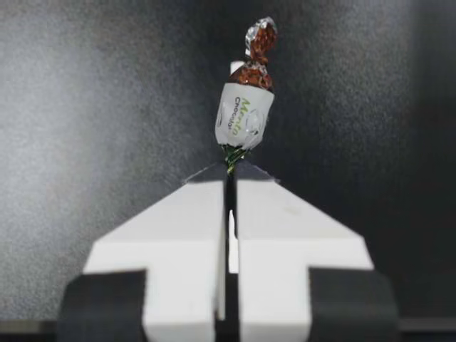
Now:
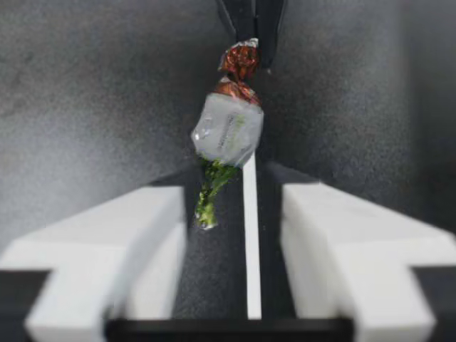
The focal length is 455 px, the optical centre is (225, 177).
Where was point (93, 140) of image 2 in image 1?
[68, 50]
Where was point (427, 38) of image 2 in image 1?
out of view
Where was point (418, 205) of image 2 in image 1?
[411, 139]
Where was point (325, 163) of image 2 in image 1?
[318, 90]
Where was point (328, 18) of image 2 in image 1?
out of view
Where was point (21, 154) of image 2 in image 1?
out of view
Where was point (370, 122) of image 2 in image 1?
[371, 46]
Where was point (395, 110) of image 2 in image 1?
[399, 34]
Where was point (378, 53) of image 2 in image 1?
out of view
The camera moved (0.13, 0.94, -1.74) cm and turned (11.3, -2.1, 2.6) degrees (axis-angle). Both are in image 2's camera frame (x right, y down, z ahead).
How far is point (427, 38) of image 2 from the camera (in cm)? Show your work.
In image 1: out of view, so can't triangulate
Depth ≈ 36.2 cm
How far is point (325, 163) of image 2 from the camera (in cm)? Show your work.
In image 1: (318, 90)
Lens distortion: small
Corrected for the turn = (318, 90) rotated by (-11.3, 2.1, -2.6) degrees = (332, 176)
Disparity in y = 176 - 163 = 13 px
Pixels from centre = 176 - 177 = -1 px
Depth = (focal length · move down - pixels from centre · move ahead) / disparity = (455 · 0.94 - (-1) · (-1.74)) / 13 = (427.7 - 1.74) / 13 = 425.96 / 13 = 32.8 cm
